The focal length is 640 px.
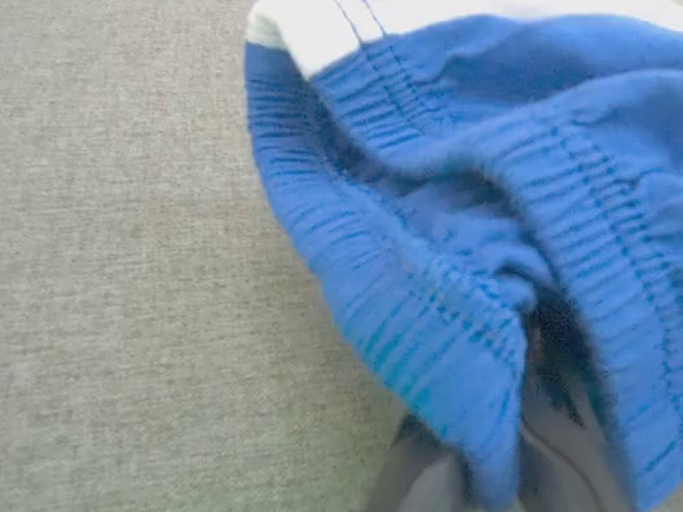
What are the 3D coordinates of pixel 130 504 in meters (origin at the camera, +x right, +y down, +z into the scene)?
(-0.037, 0.044, 0.118)

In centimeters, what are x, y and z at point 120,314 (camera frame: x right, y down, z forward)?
(-4.6, 1.3, 14.7)

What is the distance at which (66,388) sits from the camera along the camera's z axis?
13.5 centimetres

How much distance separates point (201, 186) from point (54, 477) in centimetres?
8.0

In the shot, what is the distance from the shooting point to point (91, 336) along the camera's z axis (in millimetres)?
143

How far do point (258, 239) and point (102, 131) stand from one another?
0.062 m

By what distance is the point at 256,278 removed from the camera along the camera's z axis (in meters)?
0.153

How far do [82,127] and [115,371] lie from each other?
3.35 inches

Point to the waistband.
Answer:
(606, 270)

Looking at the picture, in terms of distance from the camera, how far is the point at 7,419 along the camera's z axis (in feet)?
0.428

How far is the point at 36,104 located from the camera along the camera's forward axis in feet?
0.659

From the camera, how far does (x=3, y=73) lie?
21.4 cm

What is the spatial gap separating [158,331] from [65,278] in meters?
0.027

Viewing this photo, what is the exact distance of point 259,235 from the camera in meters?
0.163

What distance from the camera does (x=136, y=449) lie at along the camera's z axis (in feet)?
0.412
